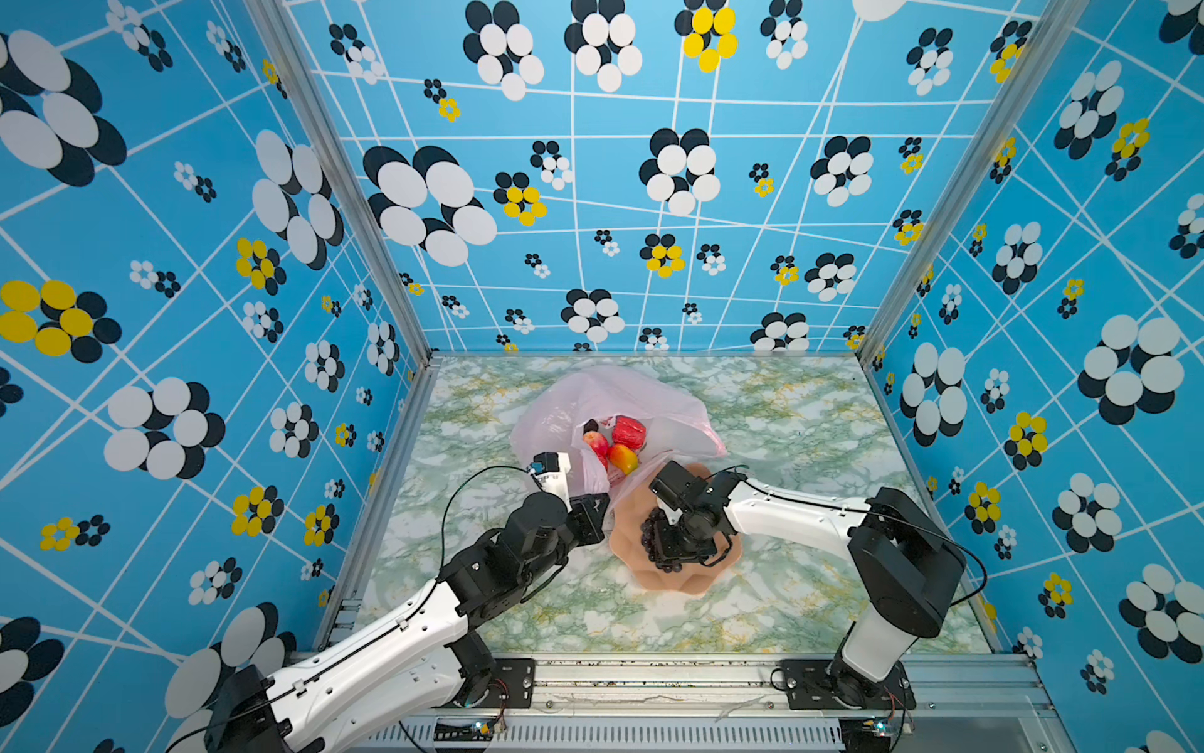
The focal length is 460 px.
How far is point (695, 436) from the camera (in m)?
0.80
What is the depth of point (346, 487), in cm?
94.6
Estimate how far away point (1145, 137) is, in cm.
60.4
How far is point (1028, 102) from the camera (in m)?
0.77
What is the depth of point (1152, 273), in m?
0.60
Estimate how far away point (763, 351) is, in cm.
127.6
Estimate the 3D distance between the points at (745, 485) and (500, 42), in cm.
79.3
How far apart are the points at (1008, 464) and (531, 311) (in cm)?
103.3
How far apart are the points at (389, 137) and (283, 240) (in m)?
0.28
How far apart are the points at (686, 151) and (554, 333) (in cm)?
54.1
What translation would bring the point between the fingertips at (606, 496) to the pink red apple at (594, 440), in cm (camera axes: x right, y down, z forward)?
-3.0, -6.9, 23.8
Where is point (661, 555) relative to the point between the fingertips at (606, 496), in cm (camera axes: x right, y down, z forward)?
9.1, 9.8, 0.5
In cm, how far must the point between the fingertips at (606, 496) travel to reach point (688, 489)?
13.6
